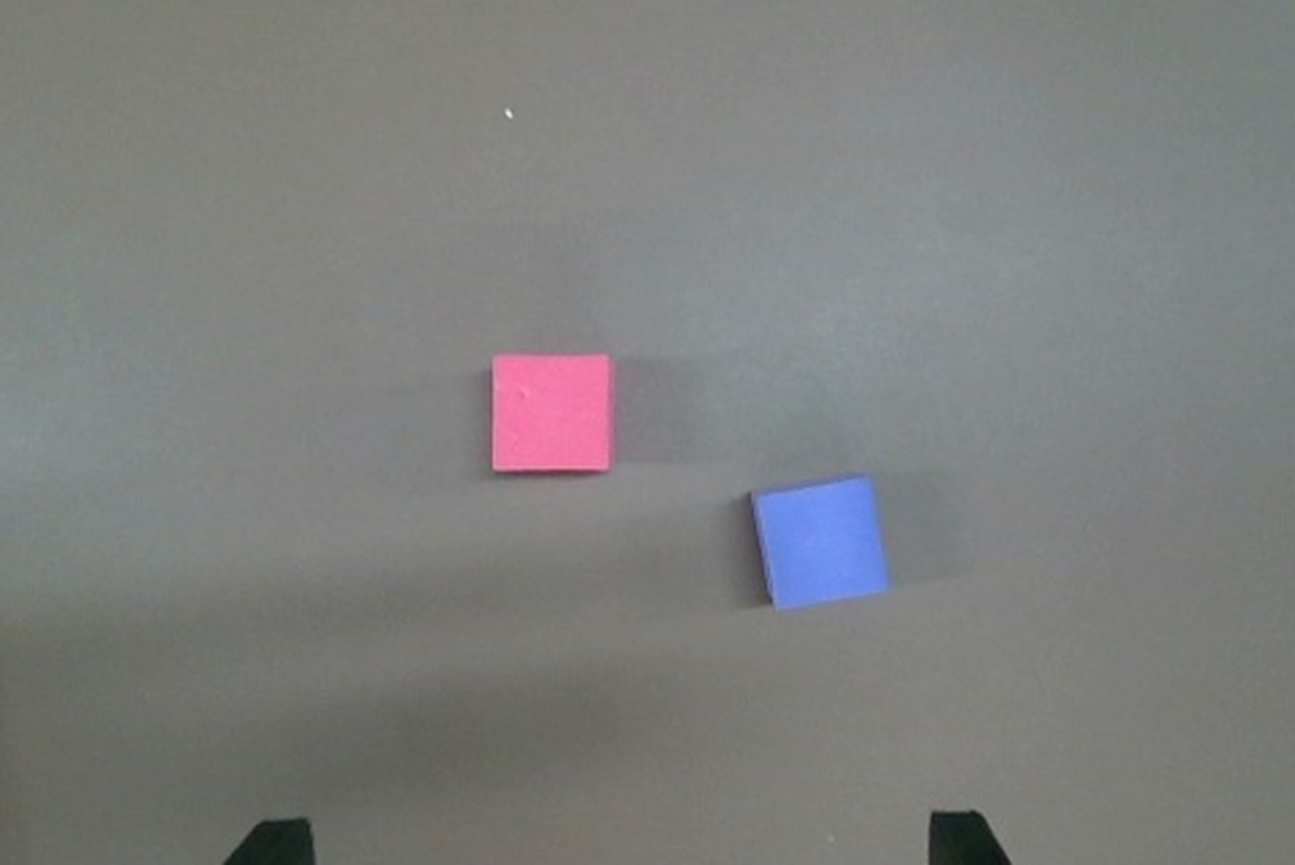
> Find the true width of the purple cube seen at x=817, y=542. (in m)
0.062 m
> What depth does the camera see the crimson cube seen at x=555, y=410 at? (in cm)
53.4 cm
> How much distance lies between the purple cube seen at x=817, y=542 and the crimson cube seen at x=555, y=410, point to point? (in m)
0.150 m
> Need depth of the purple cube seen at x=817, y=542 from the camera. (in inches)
21.1 in
